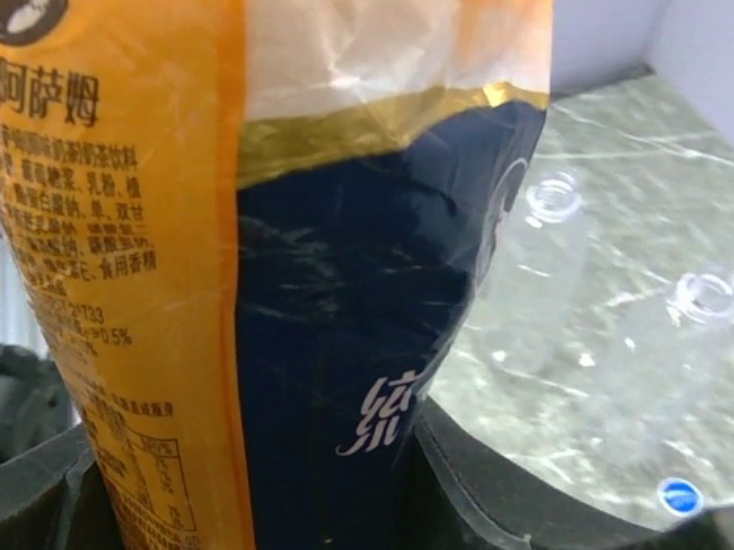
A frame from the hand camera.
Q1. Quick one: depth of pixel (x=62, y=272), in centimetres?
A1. 6.8 cm

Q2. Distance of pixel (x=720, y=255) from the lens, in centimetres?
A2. 67.5 cm

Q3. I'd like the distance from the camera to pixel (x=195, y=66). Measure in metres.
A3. 0.056 m

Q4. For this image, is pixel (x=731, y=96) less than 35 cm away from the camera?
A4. No

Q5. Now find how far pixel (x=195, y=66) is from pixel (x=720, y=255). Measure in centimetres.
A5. 70.9 cm

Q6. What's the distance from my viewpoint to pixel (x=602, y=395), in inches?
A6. 23.1 in

